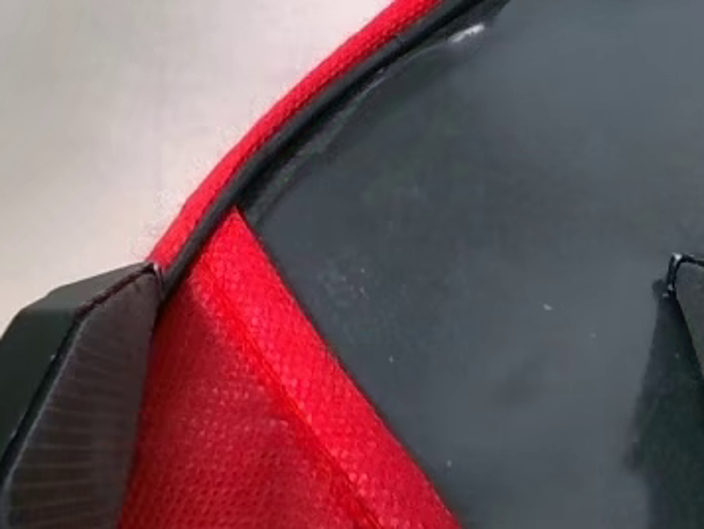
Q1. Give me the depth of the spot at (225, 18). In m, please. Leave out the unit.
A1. 0.138

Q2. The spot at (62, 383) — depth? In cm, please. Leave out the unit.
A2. 7.1

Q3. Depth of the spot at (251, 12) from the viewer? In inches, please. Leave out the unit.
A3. 5.5

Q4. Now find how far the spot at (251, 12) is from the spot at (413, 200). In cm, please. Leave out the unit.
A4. 5.4

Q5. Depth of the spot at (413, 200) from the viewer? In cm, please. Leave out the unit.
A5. 11.0

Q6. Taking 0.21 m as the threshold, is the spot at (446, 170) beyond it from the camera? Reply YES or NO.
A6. NO

